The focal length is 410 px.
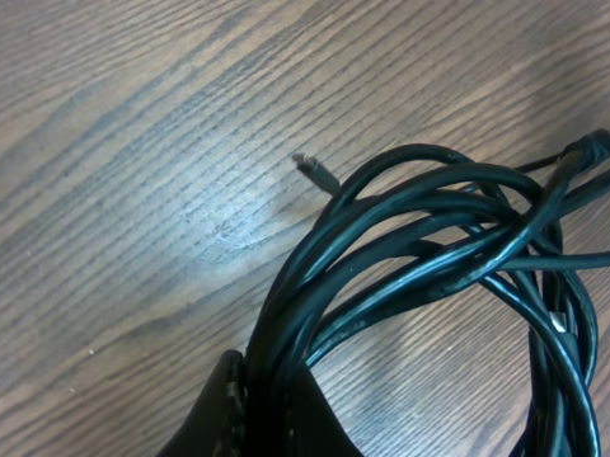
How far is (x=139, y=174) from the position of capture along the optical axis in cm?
21.7

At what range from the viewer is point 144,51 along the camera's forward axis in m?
0.229

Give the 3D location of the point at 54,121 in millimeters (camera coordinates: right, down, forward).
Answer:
(-134, -58, 210)

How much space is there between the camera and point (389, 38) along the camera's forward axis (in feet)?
0.888

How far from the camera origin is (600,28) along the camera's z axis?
0.316 meters

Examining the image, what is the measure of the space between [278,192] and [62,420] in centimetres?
15.9

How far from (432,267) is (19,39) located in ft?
0.803

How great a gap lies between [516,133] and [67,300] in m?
0.289

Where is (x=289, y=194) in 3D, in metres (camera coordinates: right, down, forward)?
(-0.009, -0.019, 0.236)

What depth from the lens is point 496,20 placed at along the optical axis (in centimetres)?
29.4

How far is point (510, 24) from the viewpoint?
0.974 feet

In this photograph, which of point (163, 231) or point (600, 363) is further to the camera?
point (600, 363)

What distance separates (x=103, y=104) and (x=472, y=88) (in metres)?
0.230

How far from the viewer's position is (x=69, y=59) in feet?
0.714

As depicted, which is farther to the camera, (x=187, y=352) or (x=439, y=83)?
(x=439, y=83)

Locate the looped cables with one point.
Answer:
[437,255]

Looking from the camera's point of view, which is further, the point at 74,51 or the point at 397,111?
the point at 397,111

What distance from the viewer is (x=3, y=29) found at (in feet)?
0.693
